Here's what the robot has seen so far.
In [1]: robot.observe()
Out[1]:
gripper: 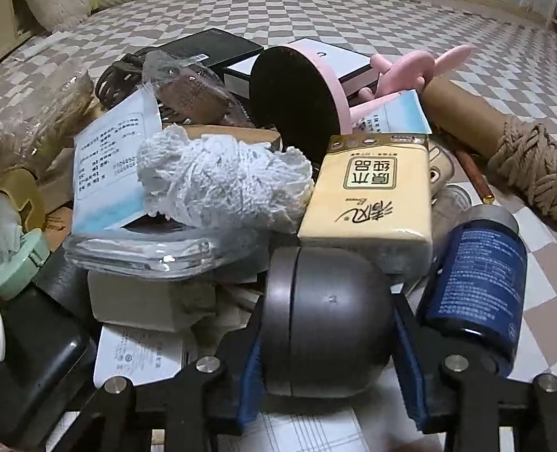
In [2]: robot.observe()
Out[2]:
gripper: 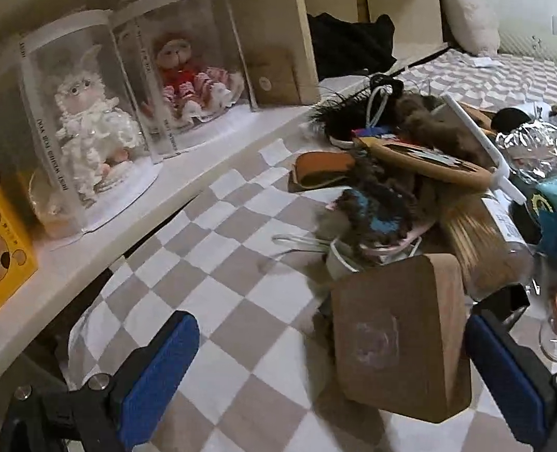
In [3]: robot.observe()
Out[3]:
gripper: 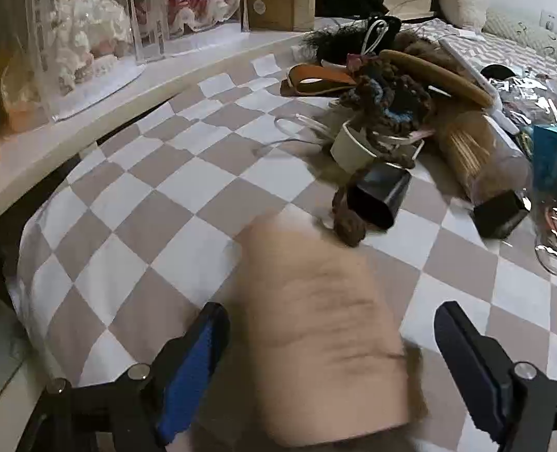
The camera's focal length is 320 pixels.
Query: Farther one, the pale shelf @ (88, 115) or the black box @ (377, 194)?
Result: The pale shelf.
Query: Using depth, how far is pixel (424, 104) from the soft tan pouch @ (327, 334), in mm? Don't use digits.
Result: One hundred forty-six millimetres.
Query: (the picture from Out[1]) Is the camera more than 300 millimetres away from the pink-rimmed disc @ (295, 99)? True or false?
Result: False.
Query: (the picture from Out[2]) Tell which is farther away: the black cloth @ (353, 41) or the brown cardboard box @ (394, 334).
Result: The black cloth.
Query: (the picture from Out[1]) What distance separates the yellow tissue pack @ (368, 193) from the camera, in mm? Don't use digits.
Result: One hundred twenty-nine millimetres.
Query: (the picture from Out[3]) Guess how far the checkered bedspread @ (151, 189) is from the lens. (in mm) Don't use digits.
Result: One hundred eighty-seven millimetres.
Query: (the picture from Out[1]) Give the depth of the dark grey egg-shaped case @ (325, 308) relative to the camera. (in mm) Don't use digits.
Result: Ninety millimetres.
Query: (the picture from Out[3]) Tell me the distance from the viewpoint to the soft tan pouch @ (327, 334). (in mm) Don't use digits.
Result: One hundred four millimetres.
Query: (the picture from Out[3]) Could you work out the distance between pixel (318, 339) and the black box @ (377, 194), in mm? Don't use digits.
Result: Eighty-one millimetres.
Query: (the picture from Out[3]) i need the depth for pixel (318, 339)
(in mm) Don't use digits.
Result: One hundred three millimetres.
